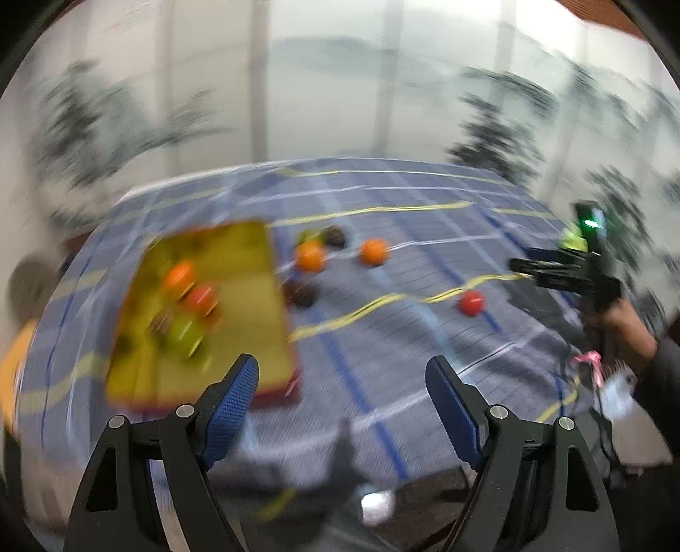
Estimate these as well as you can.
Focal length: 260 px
From where the picture was taken, the plaid cloth is about 0.455 m away.
In the comparison between the small red tomato located at (471, 303) and the dark wrinkled fruit located at (334, 236), the closer to the camera is the small red tomato.
A gripper closing on the smooth orange fruit located at (310, 255) needs an opening of about 0.036 m.
